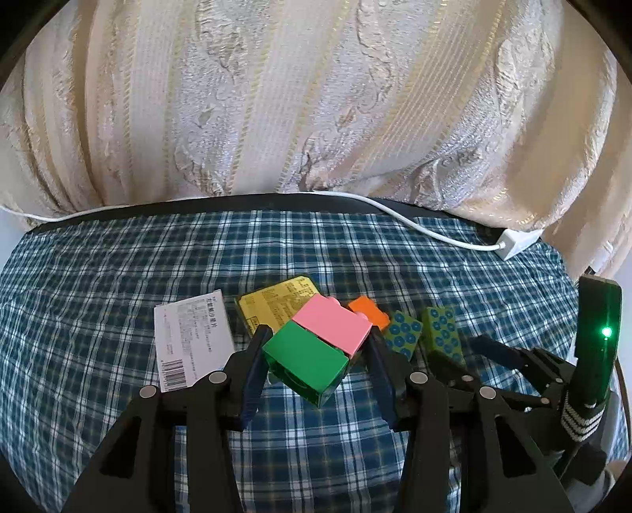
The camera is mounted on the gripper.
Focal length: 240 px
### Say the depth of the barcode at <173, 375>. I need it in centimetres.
Around 13.7 cm

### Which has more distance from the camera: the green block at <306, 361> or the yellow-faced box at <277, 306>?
The yellow-faced box

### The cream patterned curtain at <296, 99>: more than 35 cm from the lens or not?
No

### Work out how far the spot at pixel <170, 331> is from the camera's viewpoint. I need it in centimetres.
Around 15.9 cm

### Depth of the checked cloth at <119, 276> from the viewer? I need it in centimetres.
Around 20.5 cm

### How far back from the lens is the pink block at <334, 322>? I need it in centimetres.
Around 10.5 cm

